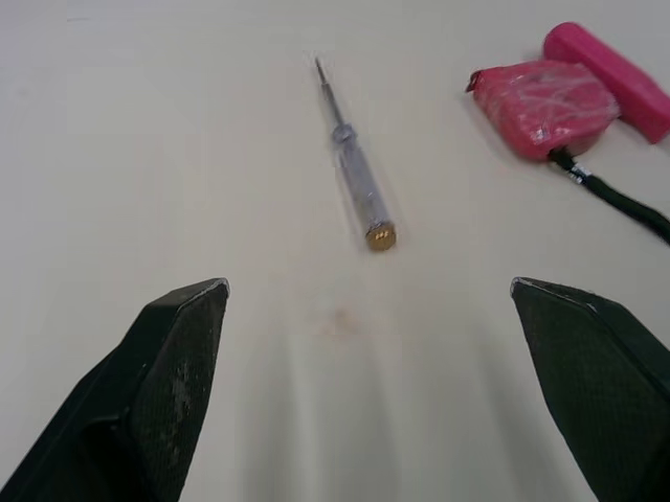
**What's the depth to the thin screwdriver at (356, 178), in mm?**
Somewhere near 195 mm.

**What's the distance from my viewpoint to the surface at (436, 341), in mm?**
That's 159 mm.

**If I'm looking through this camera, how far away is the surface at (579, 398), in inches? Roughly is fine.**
3 in.

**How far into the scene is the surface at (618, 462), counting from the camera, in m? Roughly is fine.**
Around 0.07 m.

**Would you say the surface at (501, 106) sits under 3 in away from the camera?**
No

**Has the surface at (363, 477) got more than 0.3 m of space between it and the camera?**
No

